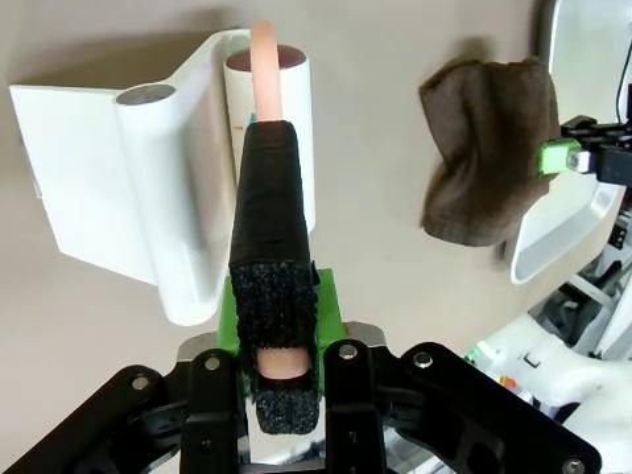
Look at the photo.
I'm wondering whether the white cylinder @ (152,116) is less wide than 4 centimetres. Yes or no?
Answer: yes
what is distance of the white cylinder @ (152,116) to the camera
Answer: 16.5 centimetres
